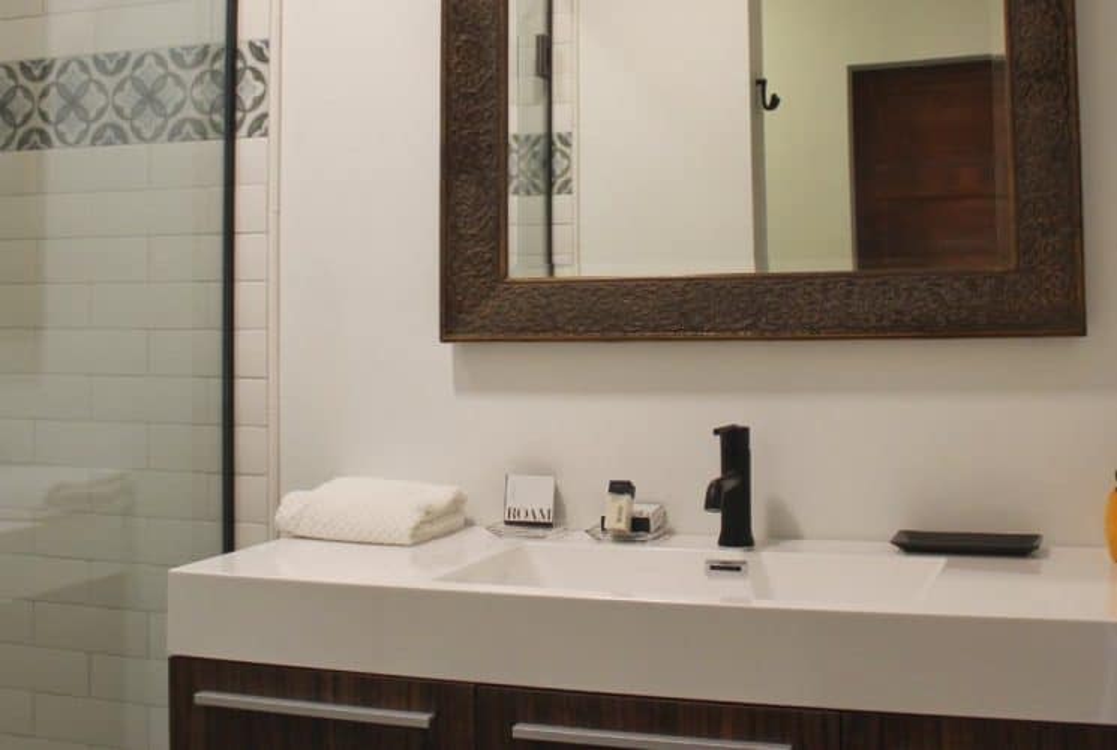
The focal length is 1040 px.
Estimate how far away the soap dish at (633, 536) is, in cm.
167.5
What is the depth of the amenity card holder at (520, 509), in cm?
177.9
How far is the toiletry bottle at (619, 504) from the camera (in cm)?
166.4
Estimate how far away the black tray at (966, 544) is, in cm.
151.8
